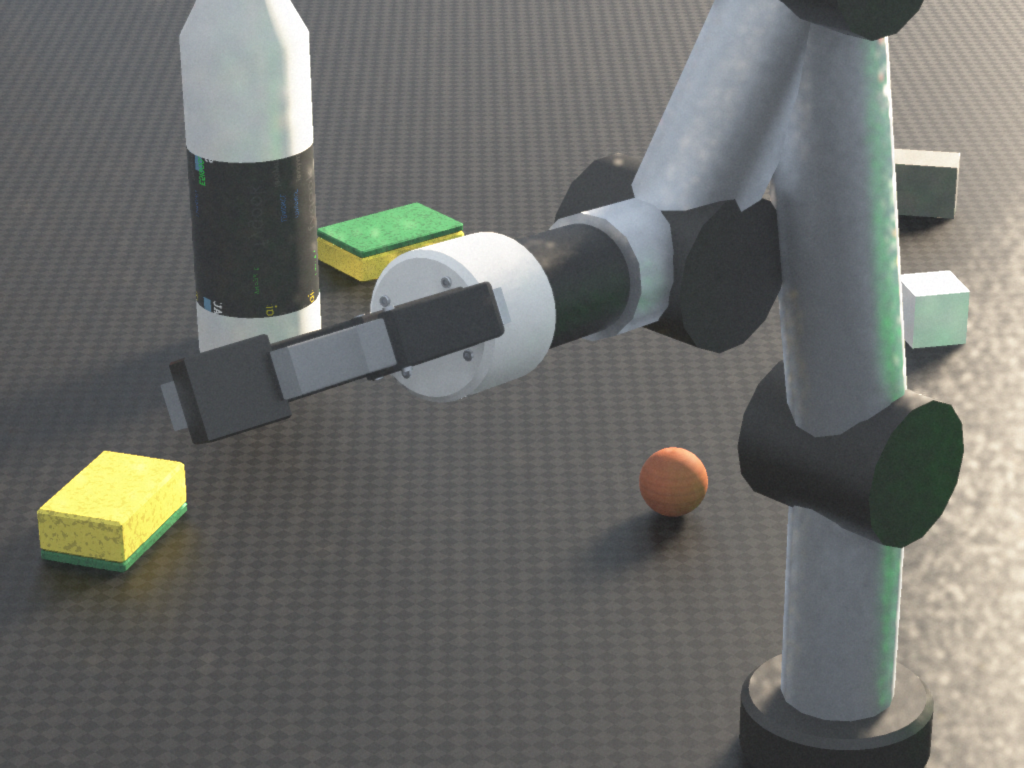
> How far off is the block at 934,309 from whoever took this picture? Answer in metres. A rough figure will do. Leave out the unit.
1.8
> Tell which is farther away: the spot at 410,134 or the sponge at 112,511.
spot at 410,134
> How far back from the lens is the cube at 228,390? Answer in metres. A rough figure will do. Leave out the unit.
0.9
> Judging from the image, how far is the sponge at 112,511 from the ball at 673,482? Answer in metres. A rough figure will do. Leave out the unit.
0.3
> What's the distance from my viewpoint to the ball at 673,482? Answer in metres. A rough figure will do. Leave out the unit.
1.5
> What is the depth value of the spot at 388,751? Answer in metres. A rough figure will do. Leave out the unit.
1.3
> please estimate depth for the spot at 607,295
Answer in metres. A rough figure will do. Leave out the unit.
1.1
